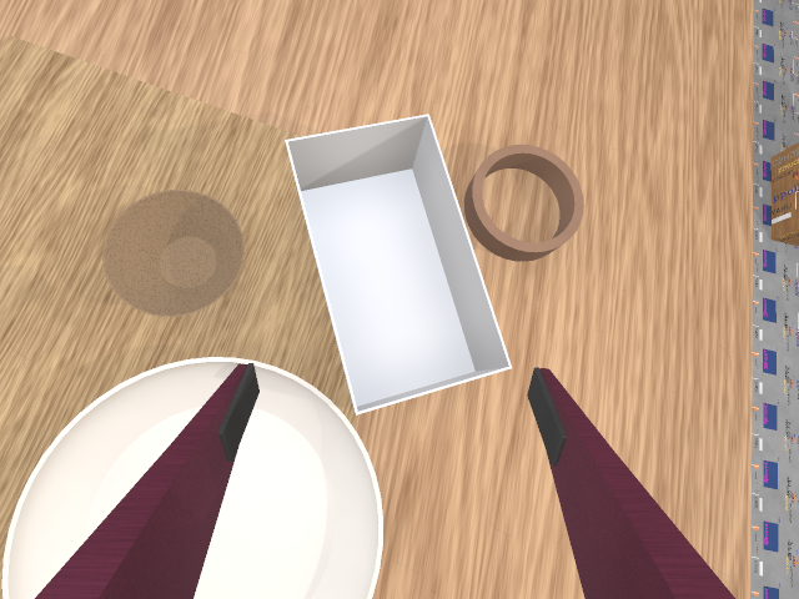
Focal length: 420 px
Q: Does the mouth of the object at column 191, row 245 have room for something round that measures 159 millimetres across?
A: No.
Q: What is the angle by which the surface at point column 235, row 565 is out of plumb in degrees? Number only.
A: 90
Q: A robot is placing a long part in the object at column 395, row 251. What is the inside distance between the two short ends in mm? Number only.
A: 171
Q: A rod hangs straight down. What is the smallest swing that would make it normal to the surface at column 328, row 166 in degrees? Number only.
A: 90
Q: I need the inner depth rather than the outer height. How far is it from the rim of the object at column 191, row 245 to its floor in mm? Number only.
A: 25
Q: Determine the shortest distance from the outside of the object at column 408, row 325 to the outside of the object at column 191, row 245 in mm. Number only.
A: 44
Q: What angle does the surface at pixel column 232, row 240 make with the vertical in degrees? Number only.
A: 43
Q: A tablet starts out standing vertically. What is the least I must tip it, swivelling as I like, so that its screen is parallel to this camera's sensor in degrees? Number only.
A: 76
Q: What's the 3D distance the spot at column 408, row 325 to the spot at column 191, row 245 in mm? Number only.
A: 171
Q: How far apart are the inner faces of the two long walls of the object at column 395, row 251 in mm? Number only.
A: 93
